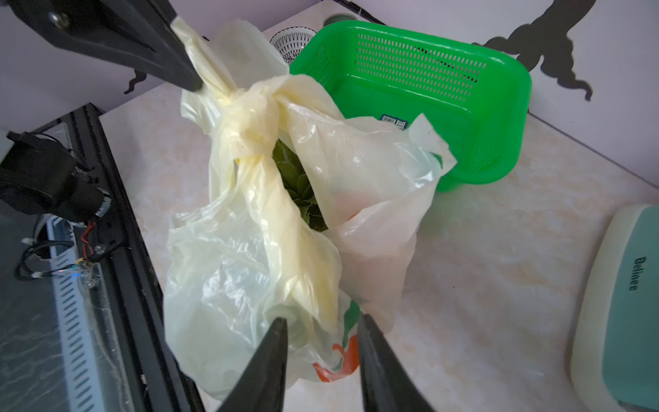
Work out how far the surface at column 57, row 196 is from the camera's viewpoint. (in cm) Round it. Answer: 34 centimeters
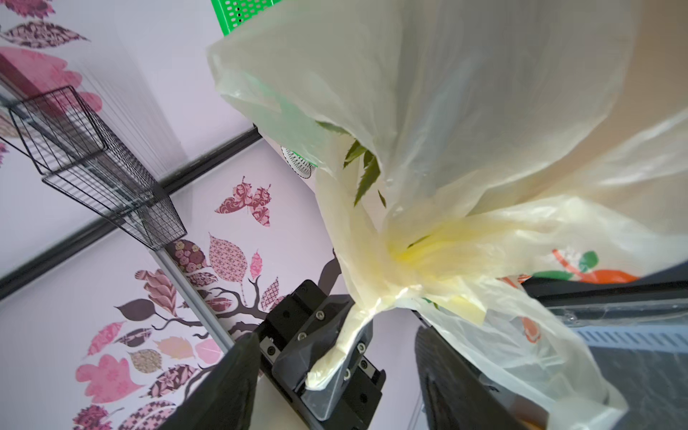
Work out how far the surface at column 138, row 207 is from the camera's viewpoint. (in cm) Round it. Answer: 65 centimeters
